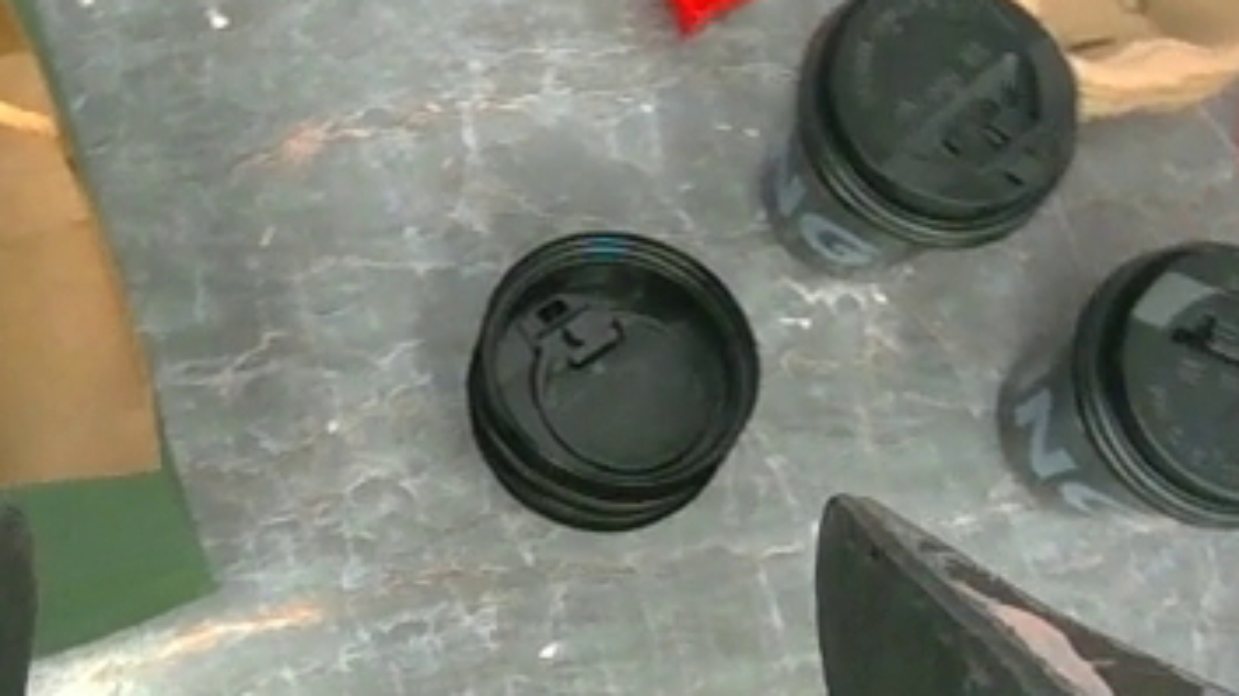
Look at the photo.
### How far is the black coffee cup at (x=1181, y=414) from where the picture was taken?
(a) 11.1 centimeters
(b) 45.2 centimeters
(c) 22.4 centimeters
(b) 45.2 centimeters

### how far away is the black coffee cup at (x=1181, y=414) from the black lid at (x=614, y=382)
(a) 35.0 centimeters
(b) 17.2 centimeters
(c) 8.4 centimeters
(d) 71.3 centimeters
(b) 17.2 centimeters

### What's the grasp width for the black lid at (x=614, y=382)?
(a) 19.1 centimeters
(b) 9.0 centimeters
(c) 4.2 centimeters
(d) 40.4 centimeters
(b) 9.0 centimeters

